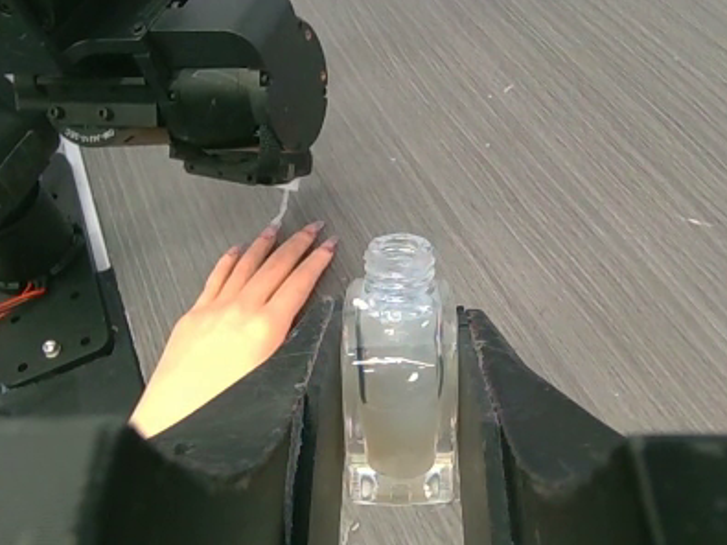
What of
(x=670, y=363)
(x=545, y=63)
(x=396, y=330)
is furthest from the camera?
(x=545, y=63)

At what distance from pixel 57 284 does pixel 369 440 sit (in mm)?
429

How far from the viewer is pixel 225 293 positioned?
0.460m

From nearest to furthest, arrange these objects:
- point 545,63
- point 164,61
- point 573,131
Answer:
point 164,61
point 573,131
point 545,63

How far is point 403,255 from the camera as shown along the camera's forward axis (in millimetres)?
134

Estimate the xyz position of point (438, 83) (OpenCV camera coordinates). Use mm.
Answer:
(63, -157, 590)

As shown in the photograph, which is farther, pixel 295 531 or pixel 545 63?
pixel 545 63

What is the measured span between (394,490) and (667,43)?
22.26 inches

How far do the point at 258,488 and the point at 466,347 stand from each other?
59mm

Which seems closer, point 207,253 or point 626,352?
point 626,352

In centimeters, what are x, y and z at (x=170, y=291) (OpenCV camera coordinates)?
(-13.0, 1.3, 50.1)

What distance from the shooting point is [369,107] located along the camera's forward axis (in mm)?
584

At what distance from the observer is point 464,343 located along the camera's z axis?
11.8cm

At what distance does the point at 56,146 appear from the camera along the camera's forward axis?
1.492ft

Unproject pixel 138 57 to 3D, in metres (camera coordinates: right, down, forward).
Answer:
(-0.087, -0.083, 0.282)

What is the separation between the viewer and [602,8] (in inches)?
24.54

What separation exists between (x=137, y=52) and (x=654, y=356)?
0.328 meters

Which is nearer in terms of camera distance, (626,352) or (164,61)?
(164,61)

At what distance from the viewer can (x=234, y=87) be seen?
0.288m

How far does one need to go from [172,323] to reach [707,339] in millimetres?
340

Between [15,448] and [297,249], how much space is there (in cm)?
44.9

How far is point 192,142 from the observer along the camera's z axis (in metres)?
0.320

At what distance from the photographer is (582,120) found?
54.5cm
